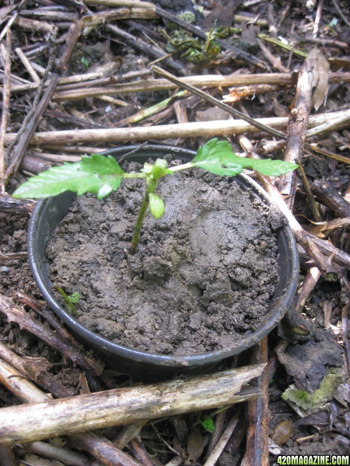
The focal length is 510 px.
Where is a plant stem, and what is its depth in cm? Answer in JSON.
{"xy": [145, 202], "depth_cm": 19.3}
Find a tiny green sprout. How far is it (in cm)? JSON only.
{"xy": [113, 175], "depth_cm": 17.6}
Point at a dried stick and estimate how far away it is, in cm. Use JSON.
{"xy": [43, 101], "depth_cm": 28.8}
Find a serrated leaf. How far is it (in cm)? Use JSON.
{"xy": [75, 179], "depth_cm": 17.2}
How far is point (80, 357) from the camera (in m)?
0.217
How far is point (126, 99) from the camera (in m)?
0.328
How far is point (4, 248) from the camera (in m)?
0.256
